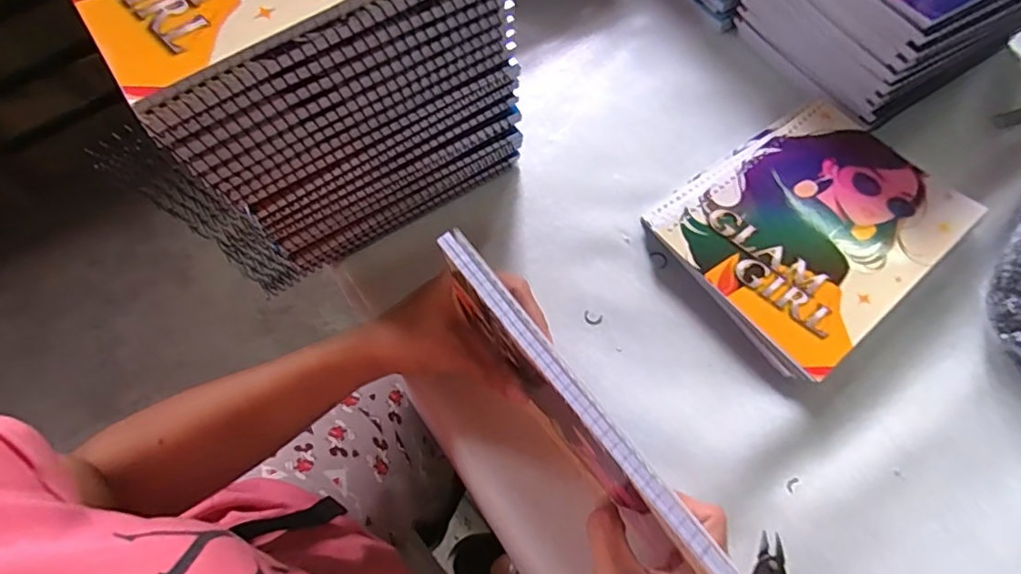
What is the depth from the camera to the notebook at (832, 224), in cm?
43.2
